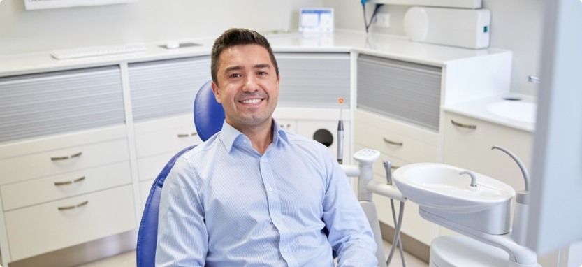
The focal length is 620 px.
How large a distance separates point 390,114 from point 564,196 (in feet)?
8.32

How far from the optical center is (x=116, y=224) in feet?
10.4

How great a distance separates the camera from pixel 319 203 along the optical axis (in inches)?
68.1

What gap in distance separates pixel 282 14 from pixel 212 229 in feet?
8.58

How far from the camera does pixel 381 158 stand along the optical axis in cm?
318

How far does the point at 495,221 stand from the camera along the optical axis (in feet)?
5.87

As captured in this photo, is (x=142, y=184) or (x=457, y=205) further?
(x=142, y=184)

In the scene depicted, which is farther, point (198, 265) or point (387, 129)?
point (387, 129)

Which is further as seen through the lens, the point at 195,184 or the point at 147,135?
the point at 147,135

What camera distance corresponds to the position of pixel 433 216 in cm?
195

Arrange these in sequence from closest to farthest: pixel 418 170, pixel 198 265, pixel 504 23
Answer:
1. pixel 198 265
2. pixel 418 170
3. pixel 504 23

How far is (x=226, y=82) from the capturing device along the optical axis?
1.68 m

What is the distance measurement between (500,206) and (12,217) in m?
2.20

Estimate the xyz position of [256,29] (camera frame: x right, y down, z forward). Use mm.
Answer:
(-220, -657, 3924)

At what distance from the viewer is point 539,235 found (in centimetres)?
57

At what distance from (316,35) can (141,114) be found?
4.06ft

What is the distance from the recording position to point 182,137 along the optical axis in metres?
3.27

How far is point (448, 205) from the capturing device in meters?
1.84

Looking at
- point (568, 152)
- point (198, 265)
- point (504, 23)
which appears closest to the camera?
point (568, 152)

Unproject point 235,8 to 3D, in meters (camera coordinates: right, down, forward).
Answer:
(-0.34, -0.77, 3.83)

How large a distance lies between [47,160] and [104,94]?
1.32ft

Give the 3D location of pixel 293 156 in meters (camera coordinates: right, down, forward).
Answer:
(0.01, 0.06, 1.75)

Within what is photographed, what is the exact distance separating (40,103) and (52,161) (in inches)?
11.2
